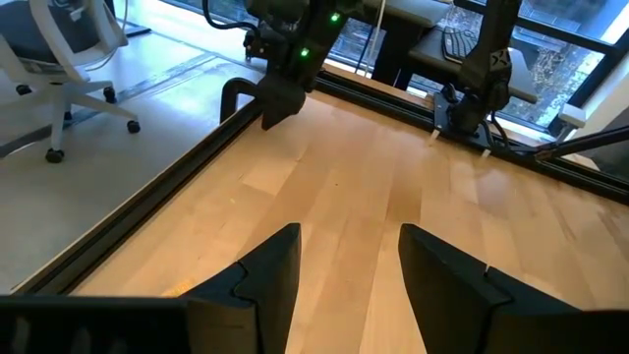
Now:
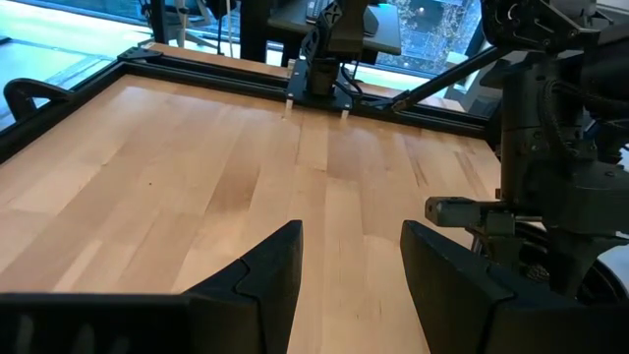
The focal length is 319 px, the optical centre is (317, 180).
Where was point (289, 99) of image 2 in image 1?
[436, 130]
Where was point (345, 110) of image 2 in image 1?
[487, 150]
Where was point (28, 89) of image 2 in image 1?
[241, 87]
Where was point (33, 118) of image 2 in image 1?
[245, 111]
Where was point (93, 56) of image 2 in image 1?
[210, 53]
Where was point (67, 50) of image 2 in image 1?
[189, 44]
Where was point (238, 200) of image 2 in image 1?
[409, 214]
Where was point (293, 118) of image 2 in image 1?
[438, 148]
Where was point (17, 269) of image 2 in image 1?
[260, 234]
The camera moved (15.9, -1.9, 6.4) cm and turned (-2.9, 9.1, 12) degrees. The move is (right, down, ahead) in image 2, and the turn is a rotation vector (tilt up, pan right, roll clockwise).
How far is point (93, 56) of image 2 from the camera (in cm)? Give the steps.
In image 1: (210, 53)
Lens distortion: small
With the camera's turn undone = (210, 53) rotated by (2.9, -9.1, -12) degrees = (118, 57)
Shift in x = 118 - 93 = 25 px
Pixels from centre = 118 - 317 = -199 px
Depth = (focal length · move right - pixels from centre · move ahead) / shift = (319 · 15.9 - (-199) · 6.4) / 25 = (5072.1 - (-1273.6)) / 25 = 6345.7 / 25 = 253.8 cm
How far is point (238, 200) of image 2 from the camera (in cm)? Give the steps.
In image 1: (409, 214)
Lens distortion: small
With the camera's turn undone = (409, 214) rotated by (2.9, -9.1, -12) degrees = (359, 183)
Shift in x = 359 - 238 = 121 px
Pixels from centre = 359 - 317 = 42 px
Depth = (focal length · move right - pixels from centre · move ahead) / shift = (319 · 15.9 - 42 · 6.4) / 121 = (5072.1 - 268.8) / 121 = 4803.3 / 121 = 39.7 cm
